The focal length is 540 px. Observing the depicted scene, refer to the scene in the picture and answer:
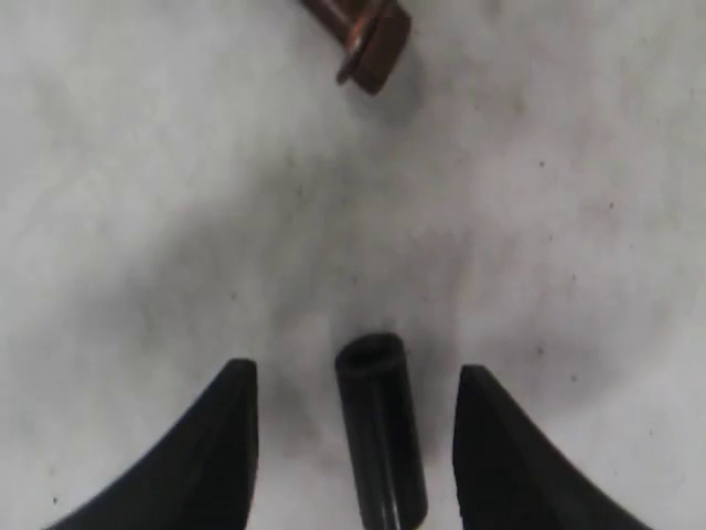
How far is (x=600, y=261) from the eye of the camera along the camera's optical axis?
13.6cm

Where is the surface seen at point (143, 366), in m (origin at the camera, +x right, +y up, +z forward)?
(-0.048, -0.029, 0.126)

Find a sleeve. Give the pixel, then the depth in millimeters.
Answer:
(380, 432), 122 millimeters

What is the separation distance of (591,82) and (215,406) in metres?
0.106

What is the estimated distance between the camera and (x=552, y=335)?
13.9 cm

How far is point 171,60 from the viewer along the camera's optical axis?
0.110 metres

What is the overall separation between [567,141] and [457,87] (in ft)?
0.101

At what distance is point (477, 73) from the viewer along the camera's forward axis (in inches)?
4.71

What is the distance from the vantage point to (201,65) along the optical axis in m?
0.111

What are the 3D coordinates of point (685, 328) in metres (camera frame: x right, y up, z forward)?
(0.086, -0.023, 0.143)

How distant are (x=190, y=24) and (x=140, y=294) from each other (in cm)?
5.8

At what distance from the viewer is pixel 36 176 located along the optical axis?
4.43 inches

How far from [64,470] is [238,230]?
7.2 centimetres

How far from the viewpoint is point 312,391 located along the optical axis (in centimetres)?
13.3

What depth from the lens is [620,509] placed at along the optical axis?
76mm

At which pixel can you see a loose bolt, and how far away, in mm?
[373, 43], 104 mm
